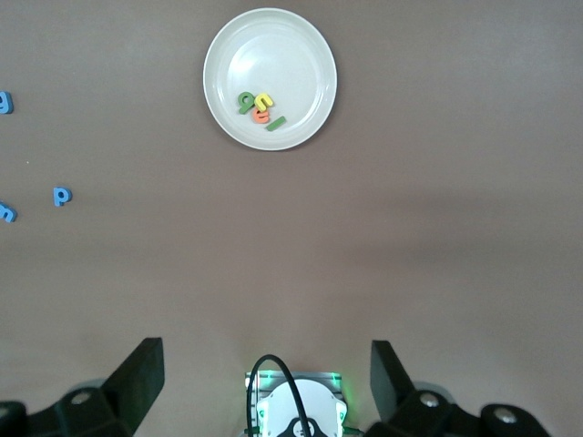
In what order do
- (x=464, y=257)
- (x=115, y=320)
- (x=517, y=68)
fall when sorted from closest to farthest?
1. (x=517, y=68)
2. (x=464, y=257)
3. (x=115, y=320)

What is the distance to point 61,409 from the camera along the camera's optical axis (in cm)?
10.1

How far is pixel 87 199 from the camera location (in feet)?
2.00

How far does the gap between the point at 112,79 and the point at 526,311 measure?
0.84 m

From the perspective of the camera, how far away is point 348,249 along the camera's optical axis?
2.074 ft

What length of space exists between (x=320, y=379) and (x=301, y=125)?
0.51m

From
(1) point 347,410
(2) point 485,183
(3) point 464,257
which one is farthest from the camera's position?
(1) point 347,410

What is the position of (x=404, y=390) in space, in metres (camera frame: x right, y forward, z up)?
(0.036, 0.113, -0.055)

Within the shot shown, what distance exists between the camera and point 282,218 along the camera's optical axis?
61.5 cm

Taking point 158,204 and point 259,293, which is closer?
point 158,204

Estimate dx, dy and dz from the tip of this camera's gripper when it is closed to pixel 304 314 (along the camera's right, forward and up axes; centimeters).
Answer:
(3.2, 51.3, -12.2)

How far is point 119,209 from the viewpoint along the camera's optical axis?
61.4cm

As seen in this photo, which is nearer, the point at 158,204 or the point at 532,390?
the point at 158,204

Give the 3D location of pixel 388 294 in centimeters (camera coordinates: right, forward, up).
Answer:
(17.7, 66.0, -14.0)

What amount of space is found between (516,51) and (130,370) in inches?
25.15

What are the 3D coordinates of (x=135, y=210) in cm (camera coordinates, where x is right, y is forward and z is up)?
(-27.7, 61.4, 1.6)

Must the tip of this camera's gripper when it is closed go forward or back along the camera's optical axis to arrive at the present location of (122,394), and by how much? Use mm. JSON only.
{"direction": "back", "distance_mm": 50}

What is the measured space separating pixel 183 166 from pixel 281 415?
0.49 metres

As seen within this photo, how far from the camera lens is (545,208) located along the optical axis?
602mm

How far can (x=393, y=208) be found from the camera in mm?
606

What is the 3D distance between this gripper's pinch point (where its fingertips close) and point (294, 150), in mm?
448

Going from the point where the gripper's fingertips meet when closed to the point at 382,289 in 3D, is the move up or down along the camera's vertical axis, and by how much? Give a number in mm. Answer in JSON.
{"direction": "down", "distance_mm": 71}

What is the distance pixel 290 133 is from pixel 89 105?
1.061 ft

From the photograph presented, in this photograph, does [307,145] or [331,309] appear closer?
[307,145]

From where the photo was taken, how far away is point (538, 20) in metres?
0.51

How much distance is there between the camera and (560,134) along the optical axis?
22.13 inches

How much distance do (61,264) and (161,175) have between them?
0.879 feet
